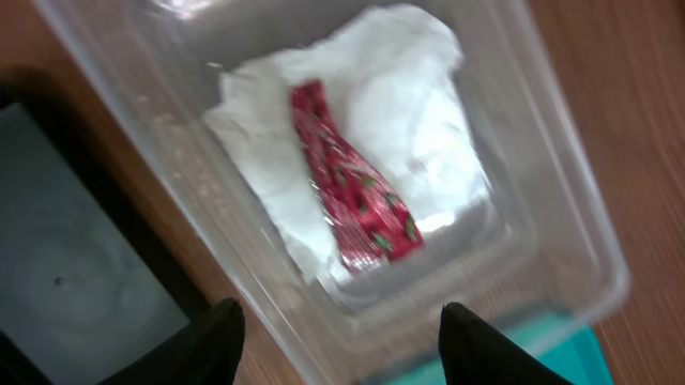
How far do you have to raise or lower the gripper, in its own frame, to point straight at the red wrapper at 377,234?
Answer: down: 2.3 in
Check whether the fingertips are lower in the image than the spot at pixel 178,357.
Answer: no
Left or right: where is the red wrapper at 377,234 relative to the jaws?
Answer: right
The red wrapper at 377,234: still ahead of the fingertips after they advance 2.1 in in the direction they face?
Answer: yes
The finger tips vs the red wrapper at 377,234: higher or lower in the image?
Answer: lower
